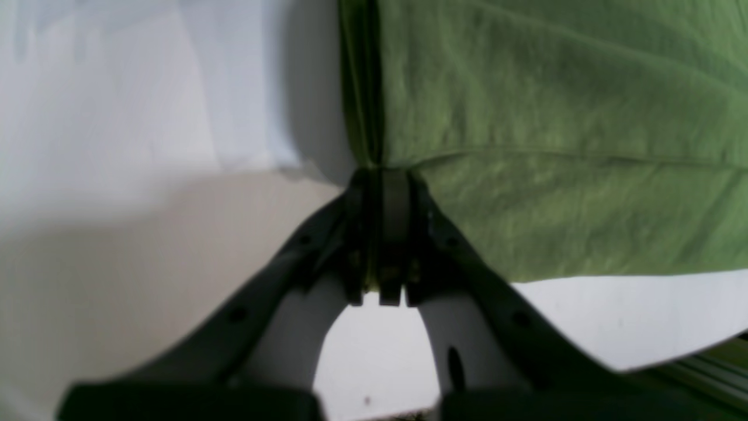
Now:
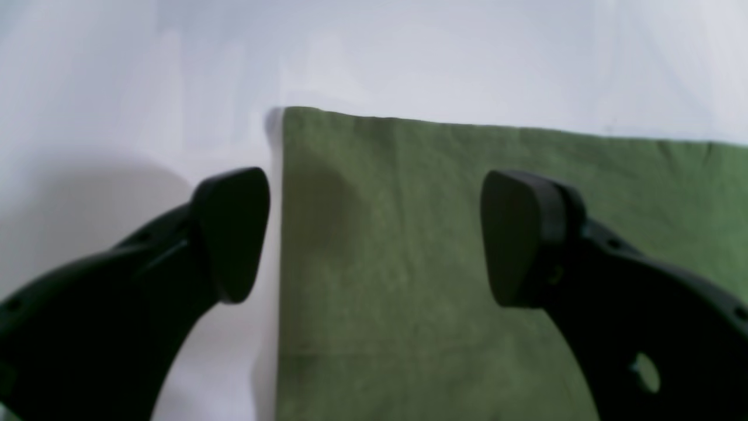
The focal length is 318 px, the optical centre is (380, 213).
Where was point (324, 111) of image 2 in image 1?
out of view
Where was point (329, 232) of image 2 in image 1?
out of view
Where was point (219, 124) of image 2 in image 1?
out of view
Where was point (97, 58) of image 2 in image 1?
out of view
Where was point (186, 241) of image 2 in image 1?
on the gripper
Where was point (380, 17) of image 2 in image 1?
out of view
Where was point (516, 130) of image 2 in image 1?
out of view
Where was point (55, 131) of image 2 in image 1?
out of view
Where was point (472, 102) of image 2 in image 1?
out of view
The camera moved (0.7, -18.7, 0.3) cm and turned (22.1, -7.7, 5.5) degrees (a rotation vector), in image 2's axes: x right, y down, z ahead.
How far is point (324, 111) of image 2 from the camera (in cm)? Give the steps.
In image 1: out of view, so can't triangulate
Depth by eye ≈ 16.4 cm
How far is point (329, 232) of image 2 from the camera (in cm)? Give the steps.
In image 1: out of view, so can't triangulate
Depth by eye ≈ 14.8 cm
